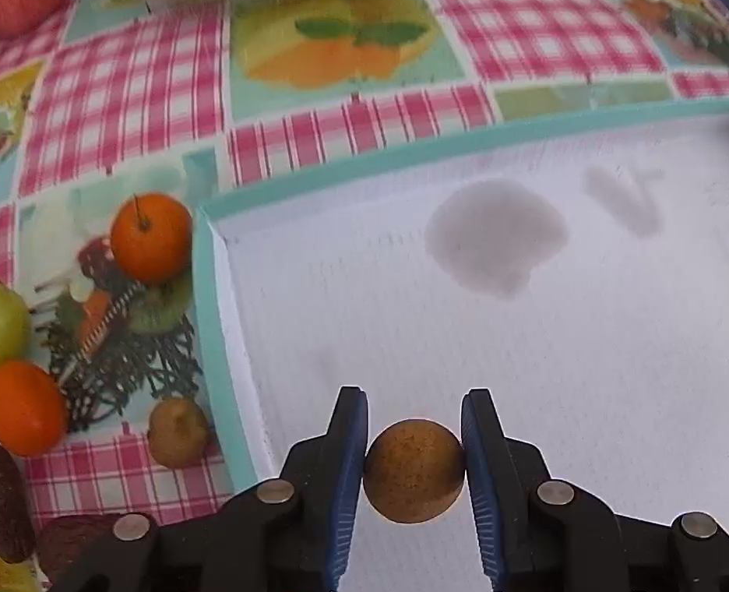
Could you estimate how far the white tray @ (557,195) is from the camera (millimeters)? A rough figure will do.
about 197 mm
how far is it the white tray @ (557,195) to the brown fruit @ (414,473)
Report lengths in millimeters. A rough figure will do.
about 145 mm
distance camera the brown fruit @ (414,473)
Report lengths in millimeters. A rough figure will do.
about 109 mm
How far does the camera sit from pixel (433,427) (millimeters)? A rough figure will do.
about 116 mm
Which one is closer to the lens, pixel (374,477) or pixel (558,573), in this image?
pixel (558,573)
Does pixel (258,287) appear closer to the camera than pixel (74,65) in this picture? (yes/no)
yes
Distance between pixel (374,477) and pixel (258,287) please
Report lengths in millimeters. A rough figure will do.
about 99 mm
